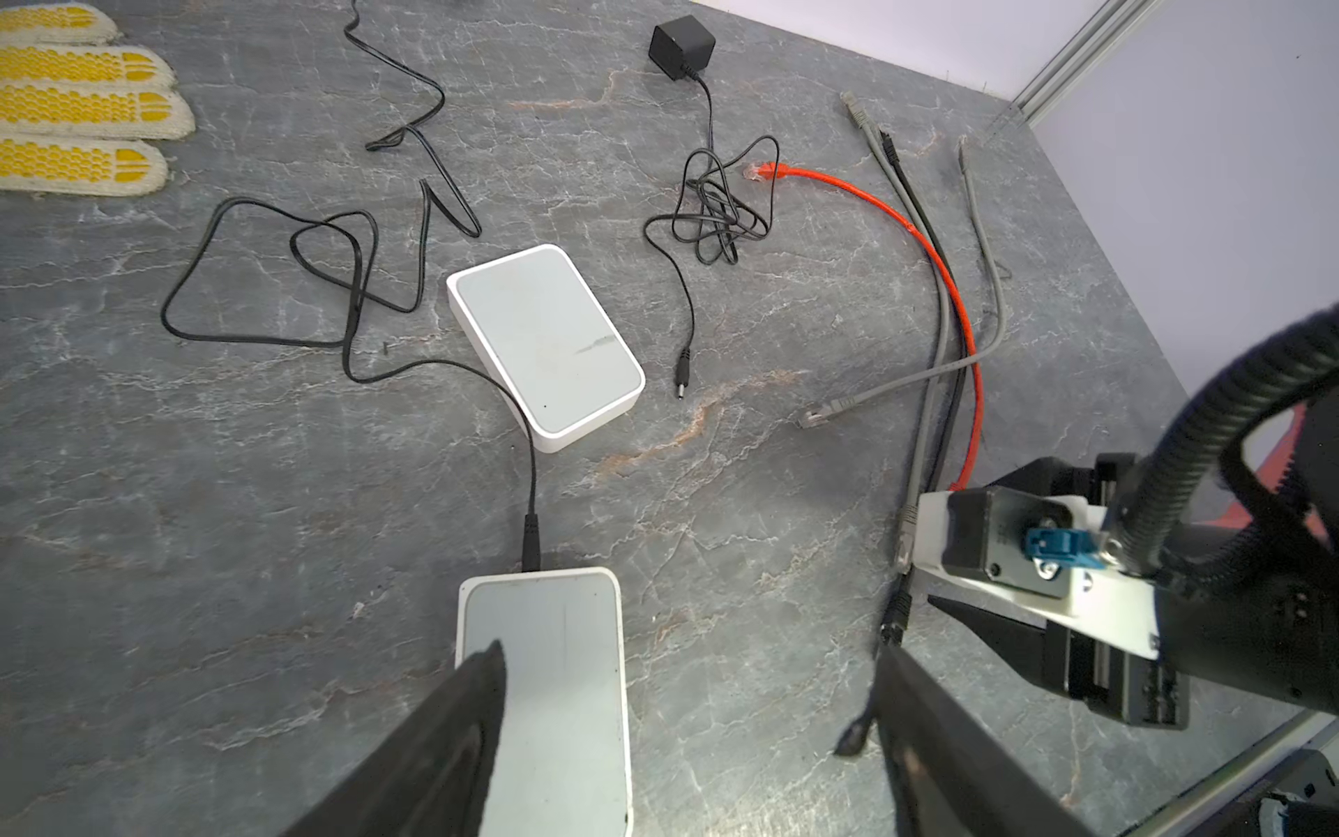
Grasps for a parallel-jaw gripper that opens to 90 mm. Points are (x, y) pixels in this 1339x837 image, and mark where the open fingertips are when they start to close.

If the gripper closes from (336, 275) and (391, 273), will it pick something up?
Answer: Yes

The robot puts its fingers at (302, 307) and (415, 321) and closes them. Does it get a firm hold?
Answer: Yes

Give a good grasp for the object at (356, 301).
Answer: [[328, 317], [388, 324]]

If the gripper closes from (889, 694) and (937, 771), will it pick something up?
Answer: No

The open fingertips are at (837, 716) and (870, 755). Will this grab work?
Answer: Yes

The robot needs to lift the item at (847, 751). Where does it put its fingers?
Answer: [[832, 714], [872, 770]]

